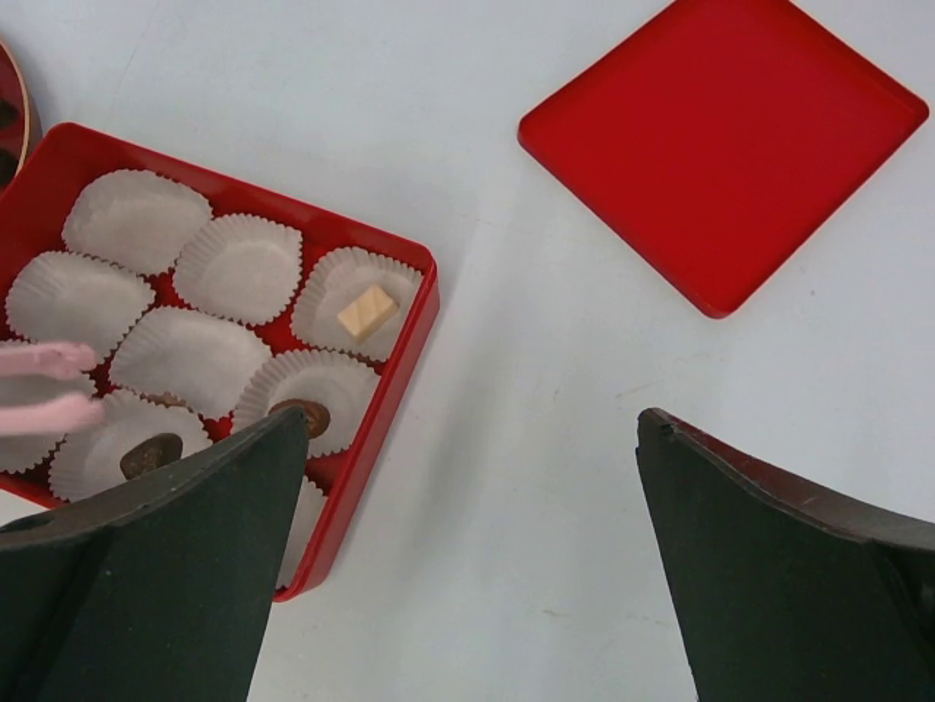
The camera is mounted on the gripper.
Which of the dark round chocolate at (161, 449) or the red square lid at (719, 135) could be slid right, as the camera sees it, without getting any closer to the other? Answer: The red square lid
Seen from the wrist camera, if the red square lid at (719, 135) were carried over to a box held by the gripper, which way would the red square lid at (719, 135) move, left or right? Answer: Left
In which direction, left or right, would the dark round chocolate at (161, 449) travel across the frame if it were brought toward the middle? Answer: Right
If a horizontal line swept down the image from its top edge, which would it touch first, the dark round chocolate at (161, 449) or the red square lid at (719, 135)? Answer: The red square lid
